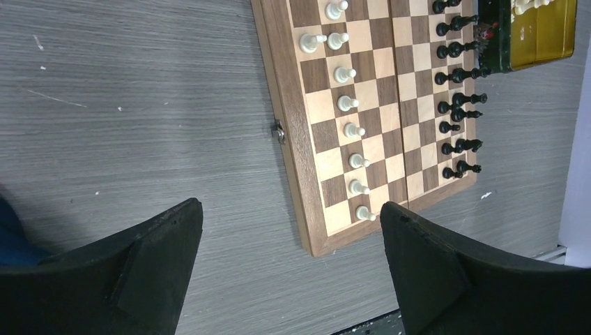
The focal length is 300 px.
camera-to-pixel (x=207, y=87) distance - 279 mm
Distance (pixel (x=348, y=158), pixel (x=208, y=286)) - 199 mm
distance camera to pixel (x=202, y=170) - 288 mm
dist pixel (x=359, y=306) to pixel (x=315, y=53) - 328 mm
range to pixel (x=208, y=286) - 308 mm
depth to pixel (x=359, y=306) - 410 mm
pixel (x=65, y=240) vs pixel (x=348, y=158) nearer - Pixel (x=65, y=240)
